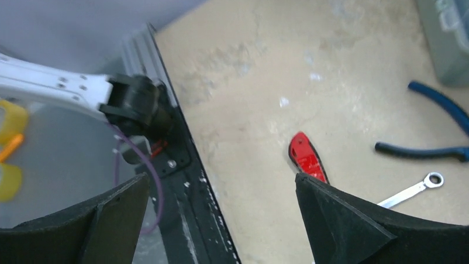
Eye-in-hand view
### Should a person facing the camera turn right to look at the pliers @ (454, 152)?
No

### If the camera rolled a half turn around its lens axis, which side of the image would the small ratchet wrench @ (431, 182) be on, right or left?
Left

